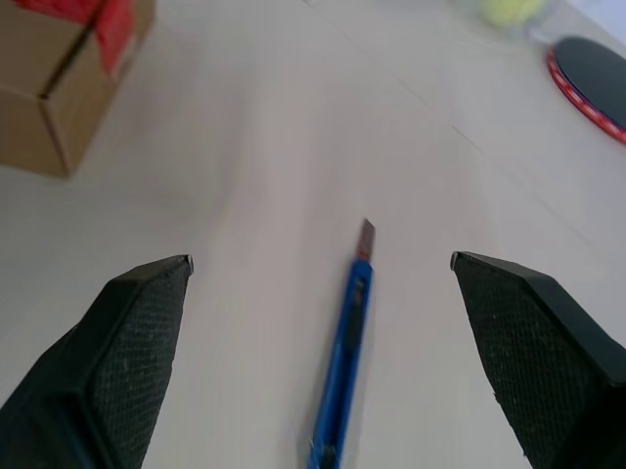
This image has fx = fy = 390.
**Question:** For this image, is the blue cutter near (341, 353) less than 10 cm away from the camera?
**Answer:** No

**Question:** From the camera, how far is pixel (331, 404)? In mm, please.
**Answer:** Around 177 mm

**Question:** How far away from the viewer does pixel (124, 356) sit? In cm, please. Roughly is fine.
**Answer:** Around 7 cm

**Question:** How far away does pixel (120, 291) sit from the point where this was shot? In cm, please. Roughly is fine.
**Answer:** Around 7 cm

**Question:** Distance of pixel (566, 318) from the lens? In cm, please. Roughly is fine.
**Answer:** Around 6 cm

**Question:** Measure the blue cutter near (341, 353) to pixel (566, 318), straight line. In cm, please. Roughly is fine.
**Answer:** Around 13 cm

